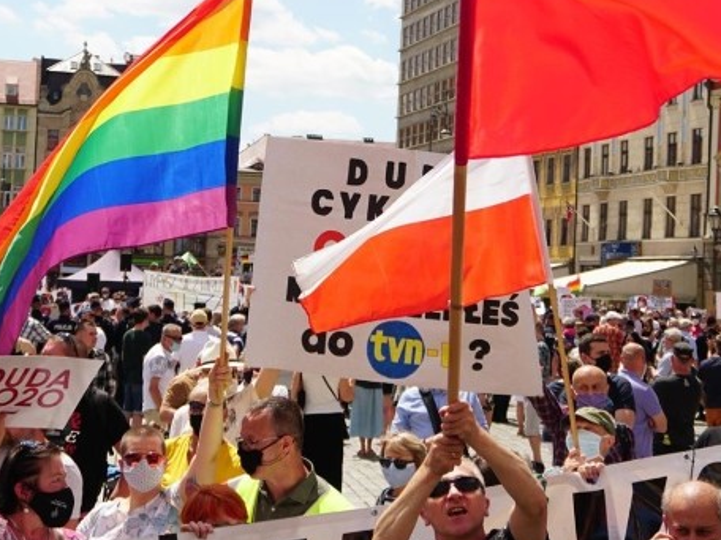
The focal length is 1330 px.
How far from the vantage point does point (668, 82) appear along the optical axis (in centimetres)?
478

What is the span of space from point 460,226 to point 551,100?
83 cm

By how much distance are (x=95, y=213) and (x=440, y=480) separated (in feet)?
9.69

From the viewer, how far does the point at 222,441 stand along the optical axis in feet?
20.8

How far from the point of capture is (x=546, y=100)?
4.72 meters

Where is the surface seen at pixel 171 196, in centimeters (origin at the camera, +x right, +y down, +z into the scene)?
(-94, -36, 658)

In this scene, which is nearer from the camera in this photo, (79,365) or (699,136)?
(79,365)

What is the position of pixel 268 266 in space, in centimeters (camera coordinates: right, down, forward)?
(-48, -2, 695)

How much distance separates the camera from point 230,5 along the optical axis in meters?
6.62

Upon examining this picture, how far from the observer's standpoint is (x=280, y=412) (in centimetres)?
516

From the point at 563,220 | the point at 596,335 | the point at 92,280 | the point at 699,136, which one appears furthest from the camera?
the point at 563,220

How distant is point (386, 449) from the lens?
6.00 m

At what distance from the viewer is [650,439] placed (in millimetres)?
9645

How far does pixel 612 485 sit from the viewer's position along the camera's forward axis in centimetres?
529

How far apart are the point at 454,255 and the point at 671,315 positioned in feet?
99.7

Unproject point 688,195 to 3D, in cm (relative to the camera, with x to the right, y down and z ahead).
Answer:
(1500, -344, 6095)

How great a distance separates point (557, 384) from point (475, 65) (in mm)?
6090

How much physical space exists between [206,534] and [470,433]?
1.17 metres

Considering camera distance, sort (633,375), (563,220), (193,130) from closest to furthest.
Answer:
1. (193,130)
2. (633,375)
3. (563,220)

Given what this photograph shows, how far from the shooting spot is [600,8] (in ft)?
15.8

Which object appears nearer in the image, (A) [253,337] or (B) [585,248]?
(A) [253,337]

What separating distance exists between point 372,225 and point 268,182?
1567 mm

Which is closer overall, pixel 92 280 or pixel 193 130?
pixel 193 130
